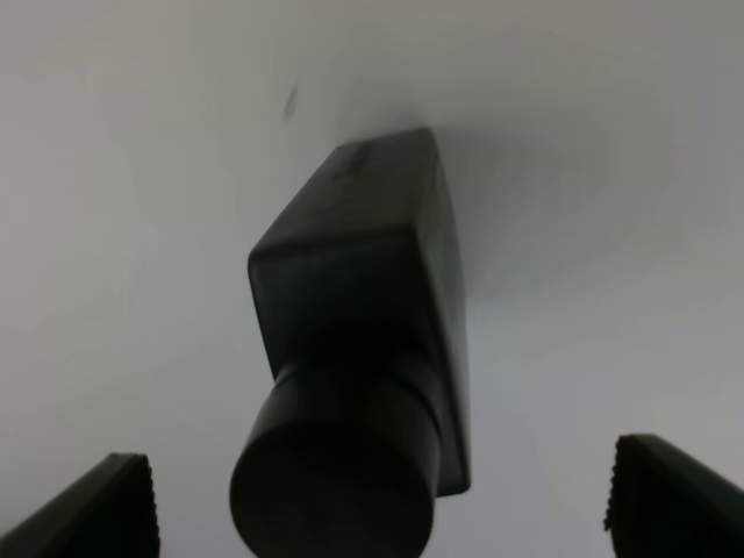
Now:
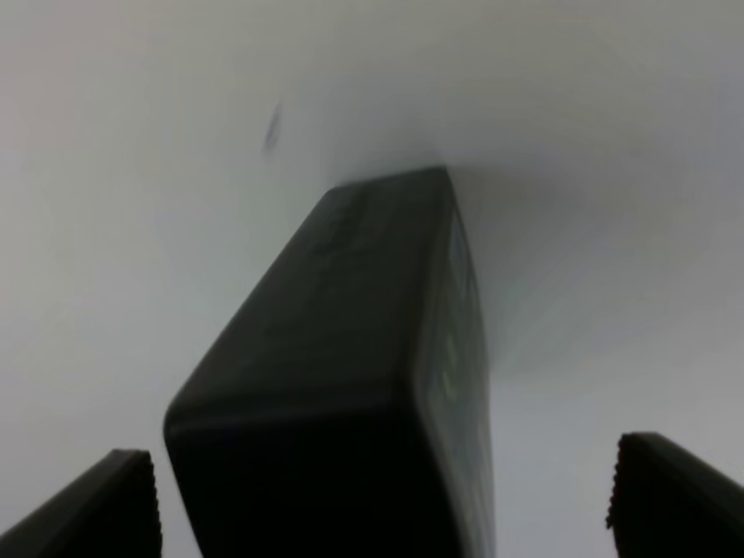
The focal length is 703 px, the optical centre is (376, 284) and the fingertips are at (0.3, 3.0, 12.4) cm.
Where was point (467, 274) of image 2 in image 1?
[451, 211]
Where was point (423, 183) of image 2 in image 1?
[414, 138]
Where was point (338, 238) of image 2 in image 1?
[353, 169]
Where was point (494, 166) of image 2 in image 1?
[472, 128]
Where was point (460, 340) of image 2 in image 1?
[449, 244]
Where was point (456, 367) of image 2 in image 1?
[443, 252]
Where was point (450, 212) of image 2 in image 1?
[437, 159]
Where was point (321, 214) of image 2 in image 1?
[335, 158]
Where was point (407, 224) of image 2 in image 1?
[405, 160]
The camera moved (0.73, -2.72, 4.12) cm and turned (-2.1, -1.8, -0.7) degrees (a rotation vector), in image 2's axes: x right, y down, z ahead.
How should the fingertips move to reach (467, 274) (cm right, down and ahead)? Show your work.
Match in image 1: (451, 211)
Lens distortion: small
With the camera's turn undone = (451, 211) rotated by (2.1, 1.8, 0.7) degrees = (475, 186)
Shift in y = 186 - 274 = -88 px
Pixels from centre = 186 - 284 = -98 px
Depth = (focal length · move down - pixels from centre · move ahead) / shift = (703 · (-2.72) - (-98) · 4.12) / (-88) = (-1912.16 - (-403.76)) / (-88) = -1508.4 / (-88) = 17.1 cm
Right of the camera = (x - centre x) · depth / focal length = (467 - 376) · 17.1 / 703 = 2.2 cm
Down from the camera = (y - centre y) · depth / focal length = (274 - 284) · 17.1 / 703 = -0.2 cm
From the fingertips = (right, down, depth) - fingertips = (2.2, -0.2, 17.1) - (0.3, 3.0, 12.4) = (1.9, -3.2, 4.7) cm
Between the fingers? no
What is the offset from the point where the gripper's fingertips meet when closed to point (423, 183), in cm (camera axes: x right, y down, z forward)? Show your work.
Match in image 1: (414, 138)
Lens distortion: small
With the camera's turn undone = (414, 138) rotated by (2.1, 1.8, 0.7) degrees = (439, 111)
Shift in y = 111 - 183 = -72 px
Pixels from centre = 111 - 284 = -173 px
Depth = (focal length · move down - pixels from centre · move ahead) / shift = (703 · (-2.72) - (-173) · 4.12) / (-72) = (-1912.16 - (-712.76)) / (-72) = -1199.4 / (-72) = 16.7 cm
Right of the camera = (x - centre x) · depth / focal length = (423 - 376) · 16.7 / 703 = 1.1 cm
Down from the camera = (y - centre y) · depth / focal length = (183 - 284) · 16.7 / 703 = -2.4 cm
From the fingertips = (right, down, depth) - fingertips = (1.1, -2.4, 16.7) - (0.3, 3.0, 12.4) = (0.8, -5.4, 4.3) cm
Between the fingers? no
